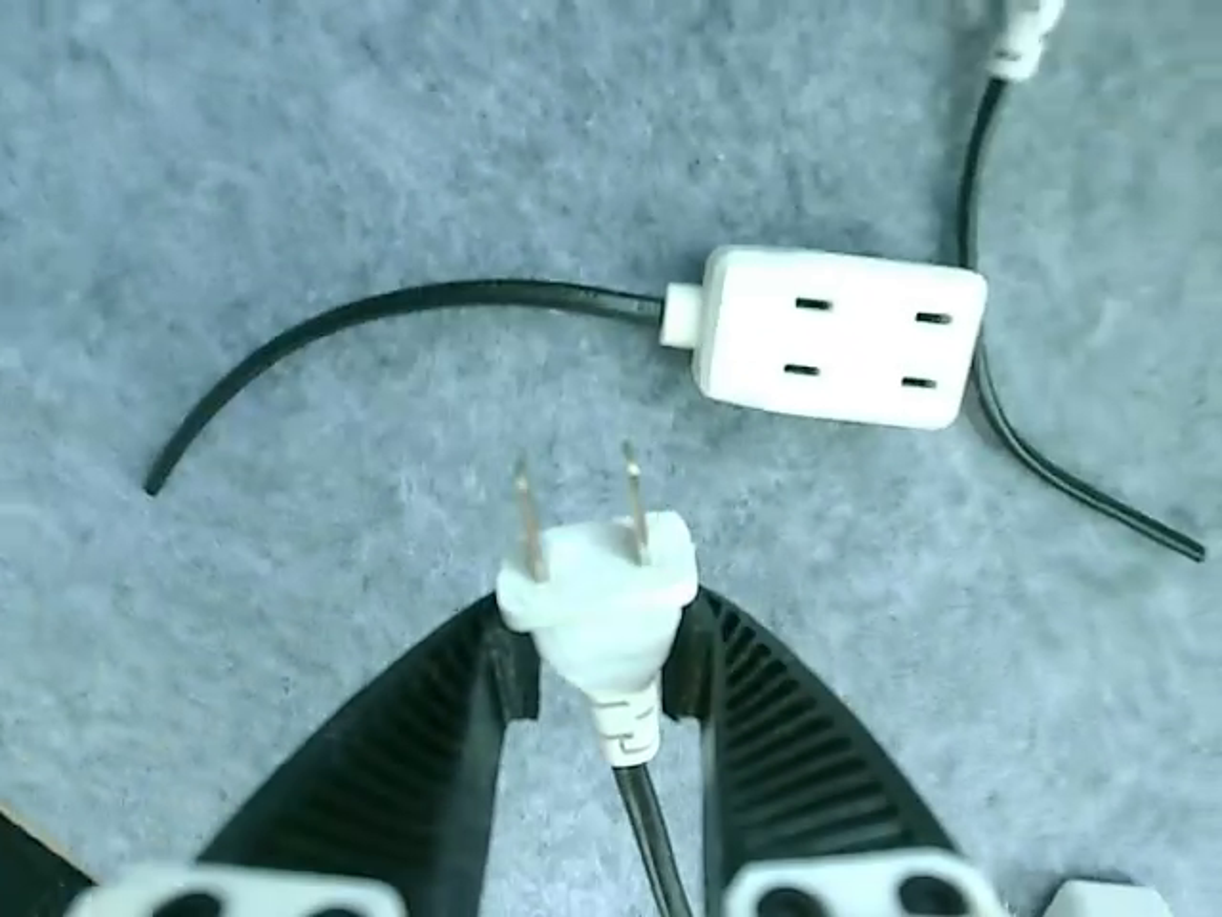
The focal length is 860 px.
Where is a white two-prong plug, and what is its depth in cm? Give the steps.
Position in the image: (600, 591)
Opposite edges: (498, 583), (680, 618)
Size in pixels = √((680 − 498)² + (618 − 583)²) = 185 px
Real size ≈ 2.4 cm
Depth = focal length × real size ÷ size in pixels = 860 × 2.4 ÷ 185 = 11.2 cm
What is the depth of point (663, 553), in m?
0.111
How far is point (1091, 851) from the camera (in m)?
0.241
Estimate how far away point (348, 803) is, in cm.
8.5
